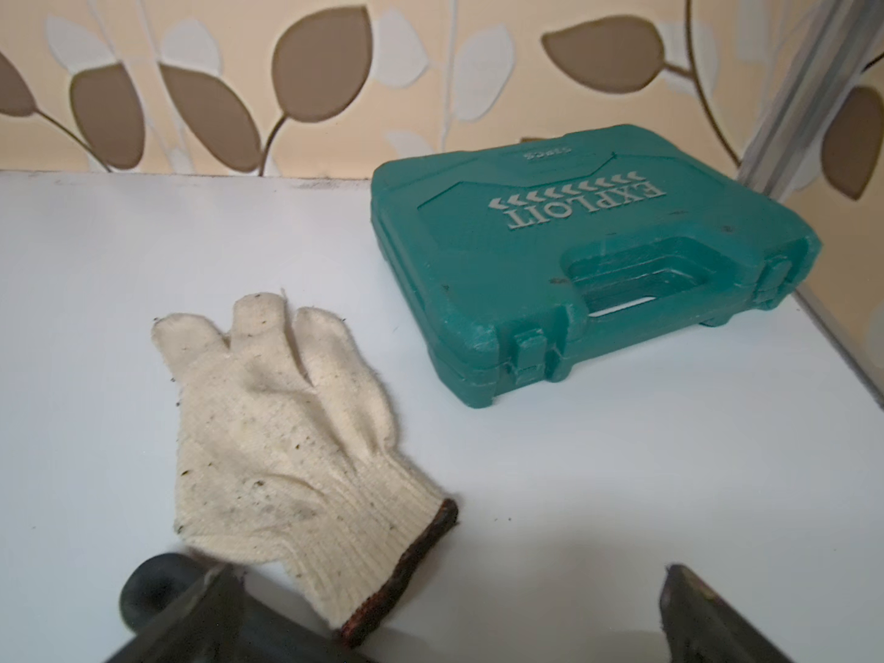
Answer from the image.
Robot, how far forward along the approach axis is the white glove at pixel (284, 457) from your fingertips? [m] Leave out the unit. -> 0.09
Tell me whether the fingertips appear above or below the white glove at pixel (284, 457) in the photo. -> below
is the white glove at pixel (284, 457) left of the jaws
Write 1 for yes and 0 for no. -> 1
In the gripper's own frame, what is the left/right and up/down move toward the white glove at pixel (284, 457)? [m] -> 0.08 left, then 0.04 down
